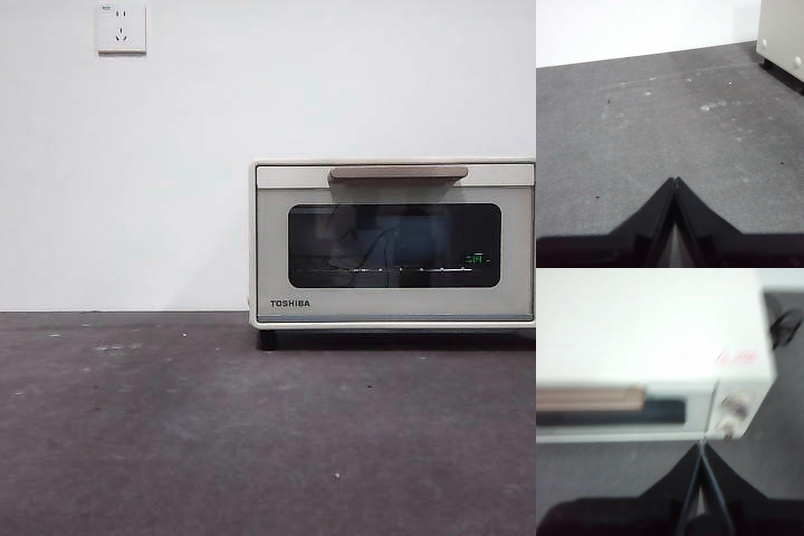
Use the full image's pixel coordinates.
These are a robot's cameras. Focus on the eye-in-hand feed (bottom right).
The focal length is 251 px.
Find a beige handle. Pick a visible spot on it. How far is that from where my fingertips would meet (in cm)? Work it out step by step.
Where the fingertips would meet: at (702, 449), depth ~ 13.4 cm
Beige handle: at (581, 398), depth ~ 26.6 cm
Ahead = object depth - fingertip depth = 26.6 - 13.4 = 13.2 cm
Right of the fingertips ~ -12.7 cm
Down from the fingertips ~ -2.9 cm
Total distance = sqrt(ahead**2 + right**2 + down**2) = sqrt(13.2**2 + (-12.7)**2 + (-2.9)**2) = 18.5 cm
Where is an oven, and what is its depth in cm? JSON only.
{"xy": [641, 330], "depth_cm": 29.5}
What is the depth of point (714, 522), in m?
0.090
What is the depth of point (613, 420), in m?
0.364
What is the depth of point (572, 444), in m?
0.430
